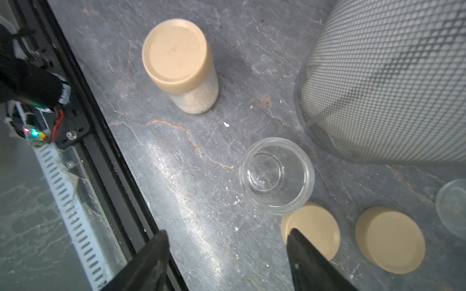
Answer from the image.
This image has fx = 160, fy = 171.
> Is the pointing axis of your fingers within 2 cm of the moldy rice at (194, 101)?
No.
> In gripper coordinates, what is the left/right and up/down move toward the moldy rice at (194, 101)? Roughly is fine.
5 cm to the left and 4 cm up.
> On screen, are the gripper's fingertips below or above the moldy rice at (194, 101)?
Below.
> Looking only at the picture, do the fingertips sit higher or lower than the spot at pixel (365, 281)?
Higher.
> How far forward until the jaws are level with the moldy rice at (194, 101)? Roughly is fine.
18 cm.
